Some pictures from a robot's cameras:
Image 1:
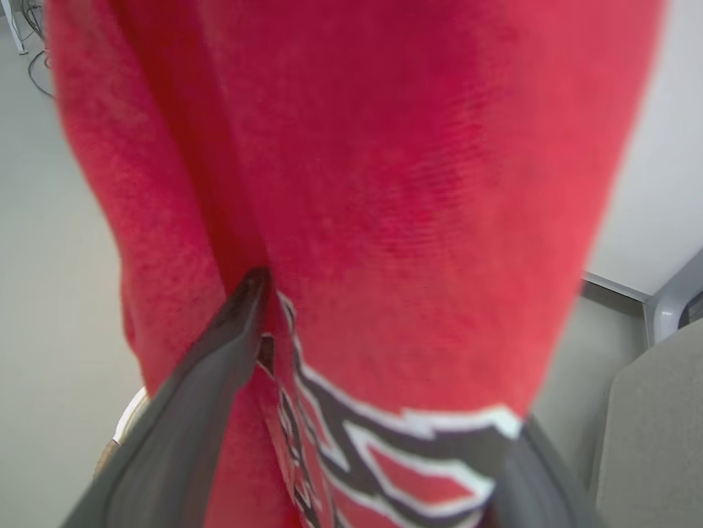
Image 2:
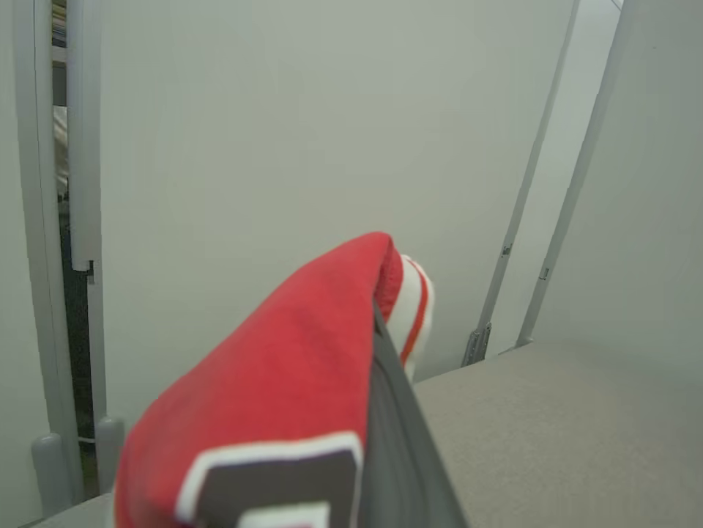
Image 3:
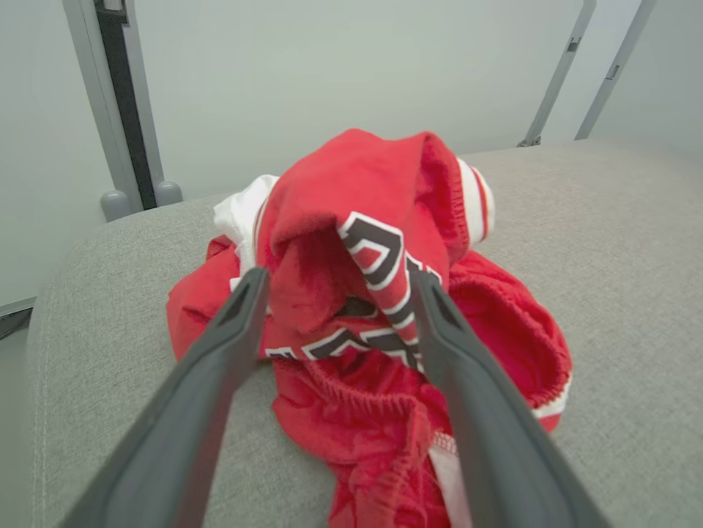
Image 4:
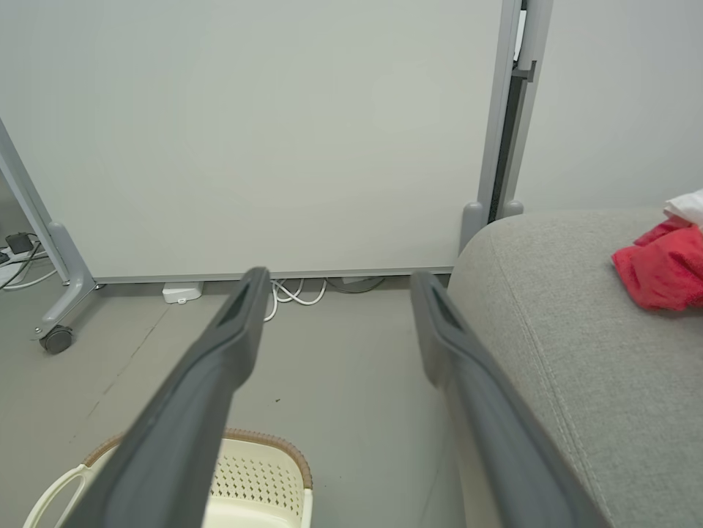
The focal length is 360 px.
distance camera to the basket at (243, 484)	483 millimeters
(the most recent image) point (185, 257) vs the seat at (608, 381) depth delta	593 millimeters
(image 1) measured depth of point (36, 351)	557 millimeters
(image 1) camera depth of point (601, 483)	379 millimeters
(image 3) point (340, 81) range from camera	620 millimeters
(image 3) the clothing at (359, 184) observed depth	129 millimeters
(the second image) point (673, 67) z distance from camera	692 millimeters
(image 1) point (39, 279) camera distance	654 millimeters
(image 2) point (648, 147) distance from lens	744 millimeters
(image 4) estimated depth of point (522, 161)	689 millimeters
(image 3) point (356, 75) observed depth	628 millimeters
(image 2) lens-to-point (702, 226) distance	681 millimeters
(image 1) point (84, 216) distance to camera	776 millimeters
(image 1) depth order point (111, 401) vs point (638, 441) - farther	Point (111, 401)
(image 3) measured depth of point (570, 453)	190 millimeters
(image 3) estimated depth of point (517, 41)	773 millimeters
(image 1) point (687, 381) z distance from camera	339 millimeters
